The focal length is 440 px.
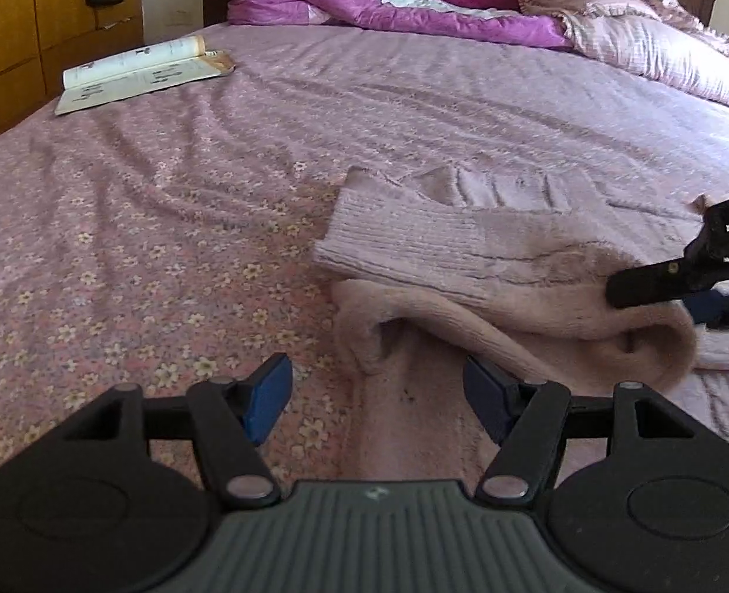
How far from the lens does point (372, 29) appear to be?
95.4cm

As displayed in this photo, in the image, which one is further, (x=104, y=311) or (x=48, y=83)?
(x=48, y=83)

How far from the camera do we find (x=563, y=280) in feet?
0.685

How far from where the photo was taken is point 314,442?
166 mm

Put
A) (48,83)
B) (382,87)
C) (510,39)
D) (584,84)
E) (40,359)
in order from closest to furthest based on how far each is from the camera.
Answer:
(40,359)
(382,87)
(584,84)
(510,39)
(48,83)

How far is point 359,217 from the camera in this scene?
0.236 metres

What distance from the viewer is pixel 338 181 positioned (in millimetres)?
321

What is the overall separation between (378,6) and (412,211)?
100.4cm

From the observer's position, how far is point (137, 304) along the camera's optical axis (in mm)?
214

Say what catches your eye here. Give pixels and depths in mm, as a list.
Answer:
- pink knit sweater [489, 269]: 216 mm
- bed [135, 221]: 272 mm

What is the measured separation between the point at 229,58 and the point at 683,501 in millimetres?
784

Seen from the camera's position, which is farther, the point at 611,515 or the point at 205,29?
the point at 205,29

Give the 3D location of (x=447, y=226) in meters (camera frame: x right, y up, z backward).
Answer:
(0.047, 0.039, -0.242)

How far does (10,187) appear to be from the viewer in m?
0.302

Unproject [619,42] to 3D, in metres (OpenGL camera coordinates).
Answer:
(0.682, 0.659, -0.869)

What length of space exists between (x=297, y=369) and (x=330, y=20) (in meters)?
1.092

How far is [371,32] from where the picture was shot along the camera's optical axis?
0.914 metres

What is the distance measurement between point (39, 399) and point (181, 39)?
0.709m
